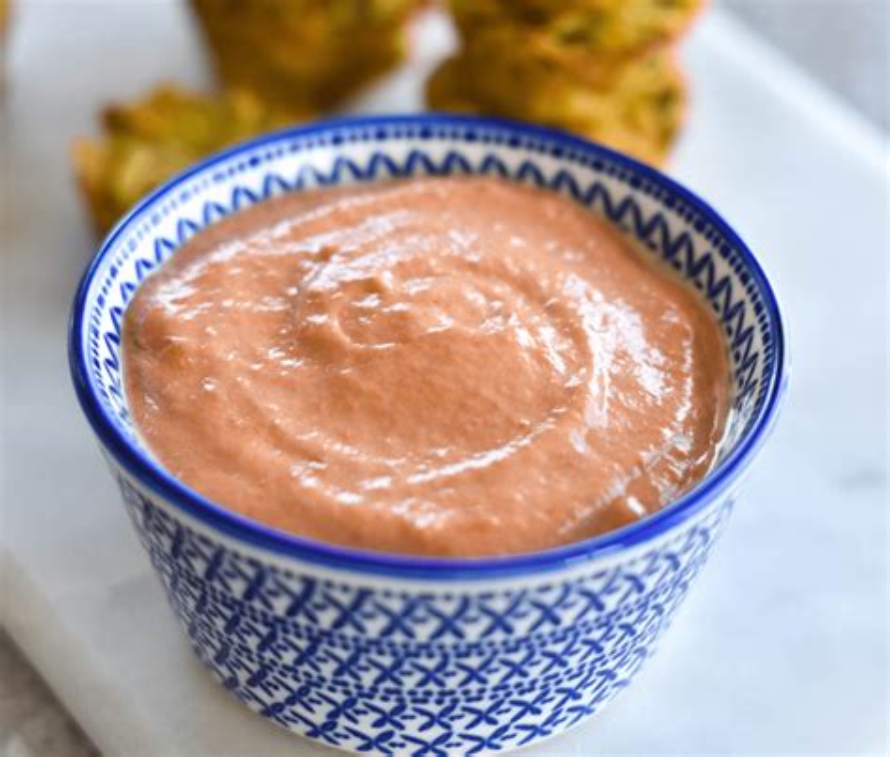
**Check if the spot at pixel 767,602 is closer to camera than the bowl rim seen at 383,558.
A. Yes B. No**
B.

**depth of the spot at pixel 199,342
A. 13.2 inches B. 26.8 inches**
A.

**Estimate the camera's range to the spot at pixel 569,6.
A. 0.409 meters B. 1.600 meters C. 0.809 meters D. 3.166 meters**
A.

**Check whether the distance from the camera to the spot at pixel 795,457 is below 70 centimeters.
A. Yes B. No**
A.

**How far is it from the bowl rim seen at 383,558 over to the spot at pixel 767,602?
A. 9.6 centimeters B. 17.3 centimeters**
A.

